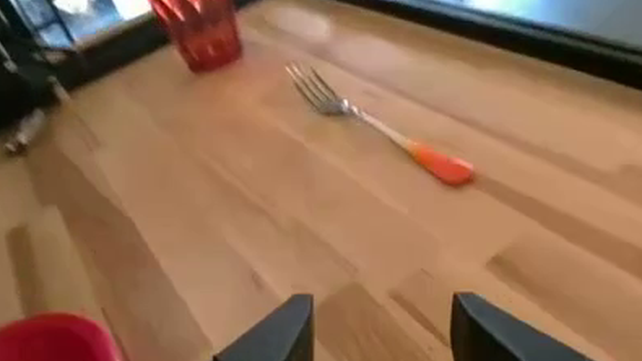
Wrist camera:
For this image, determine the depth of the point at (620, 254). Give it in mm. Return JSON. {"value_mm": 260}
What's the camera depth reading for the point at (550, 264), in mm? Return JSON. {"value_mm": 266}
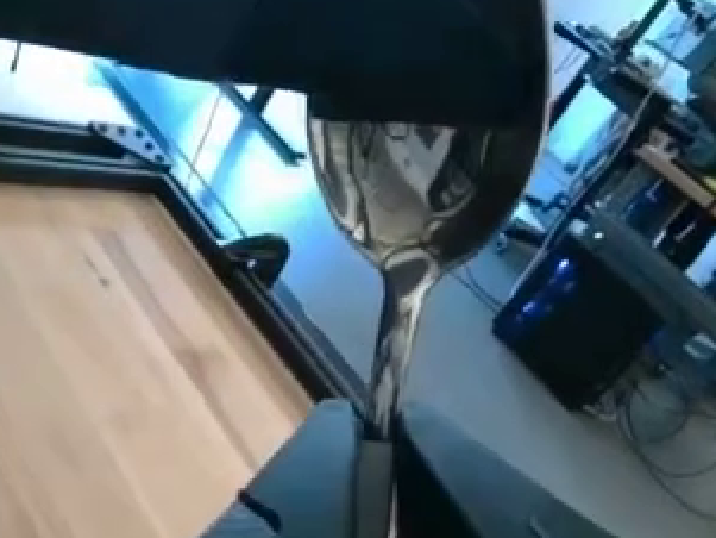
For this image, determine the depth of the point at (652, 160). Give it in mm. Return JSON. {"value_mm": 3249}
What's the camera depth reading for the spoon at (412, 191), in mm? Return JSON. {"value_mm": 117}
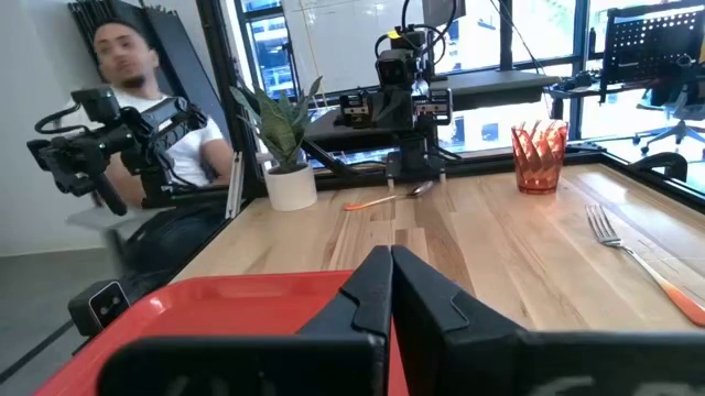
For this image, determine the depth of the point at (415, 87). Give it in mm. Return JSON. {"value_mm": 583}
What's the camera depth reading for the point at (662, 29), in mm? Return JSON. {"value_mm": 1976}
